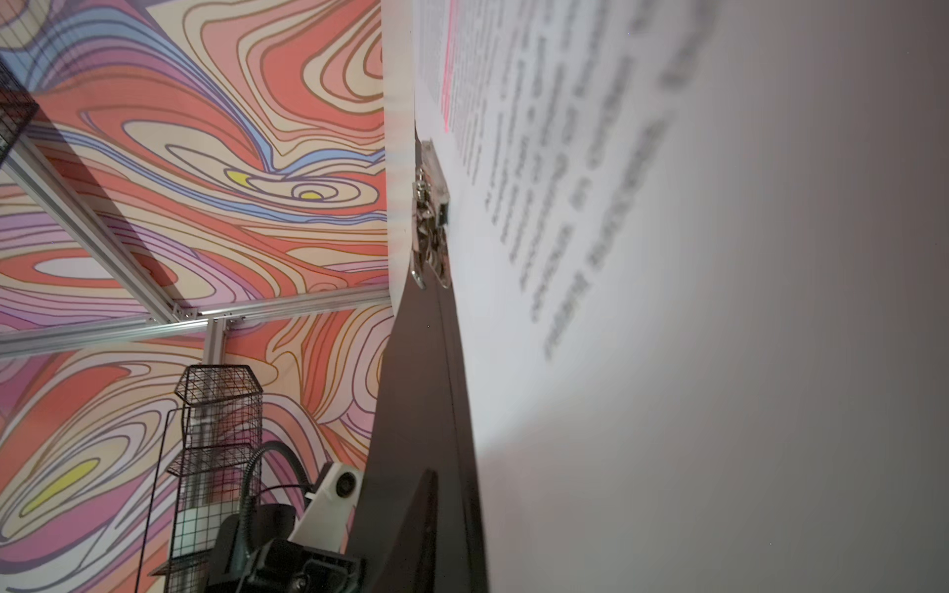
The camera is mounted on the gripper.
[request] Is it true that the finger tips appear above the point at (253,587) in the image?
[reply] Yes.
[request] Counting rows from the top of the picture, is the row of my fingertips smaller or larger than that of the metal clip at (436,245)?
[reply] Larger.
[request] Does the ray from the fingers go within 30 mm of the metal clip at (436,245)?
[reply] no
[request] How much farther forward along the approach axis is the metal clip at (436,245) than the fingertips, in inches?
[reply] About 2.8 in.
